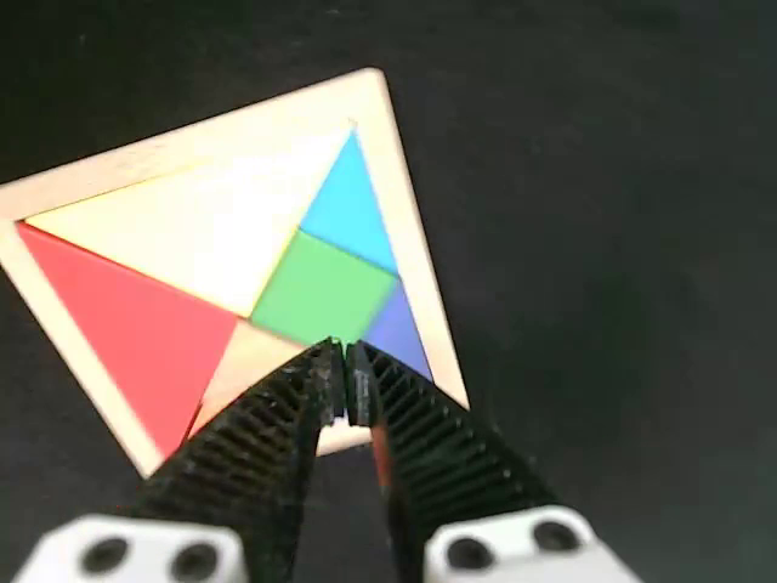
Prompt: Reading the photo row by row from the top, which of the yellow triangle located at (206, 230) or the red triangle located at (160, 340) would you reach first?
A: the yellow triangle B: the red triangle
Response: A

Prompt: After swapping the blue triangle located at (344, 213) with the red triangle located at (160, 340), is the blue triangle located at (344, 213) on the left or right side of the red triangle located at (160, 340), as seen by the camera?
A: left B: right
Response: A

Prompt: Relative to the yellow triangle located at (206, 230), is the camera's pointing error a rightward one?
A: no B: yes
Response: B

Prompt: From the camera's view, the space between the green square located at (324, 292) and the red triangle located at (160, 340) lies on which side of the red triangle located at (160, 340), left or right?
A: right B: left
Response: A

